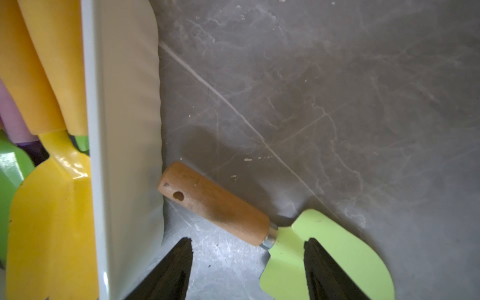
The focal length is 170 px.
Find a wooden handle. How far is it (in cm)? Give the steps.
Position in the image: (184, 185)
Edges: (163, 173), (266, 235)
Span in the image = √((266 - 163)² + (235 - 173)²) = 120 px
Physical span ≈ 8.0 cm
Depth = focal length × physical span / span in the image = 170 × 8.0 / 120 = 11.3 cm
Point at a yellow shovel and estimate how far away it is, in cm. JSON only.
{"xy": [50, 251], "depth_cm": 11.3}
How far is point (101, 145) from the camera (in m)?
0.083
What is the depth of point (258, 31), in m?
0.131
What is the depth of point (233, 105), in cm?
13.7
